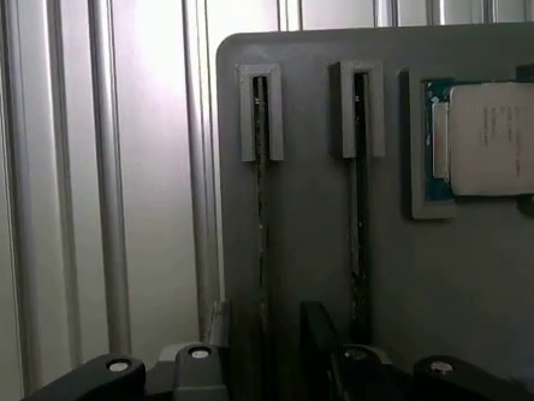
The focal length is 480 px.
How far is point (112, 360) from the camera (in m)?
0.106
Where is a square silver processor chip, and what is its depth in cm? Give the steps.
Location: (496, 139)
Opposite edges: (500, 82), (500, 195)
Apparent span = 195 − 82 = 113 px
Real span ≈ 4.2 cm
Depth = focal length × real span / apparent span = 480 × 4.2 / 113 = 17.8 cm
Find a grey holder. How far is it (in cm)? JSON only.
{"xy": [472, 290], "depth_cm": 19.1}
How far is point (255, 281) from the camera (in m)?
0.192
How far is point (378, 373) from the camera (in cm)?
10.1
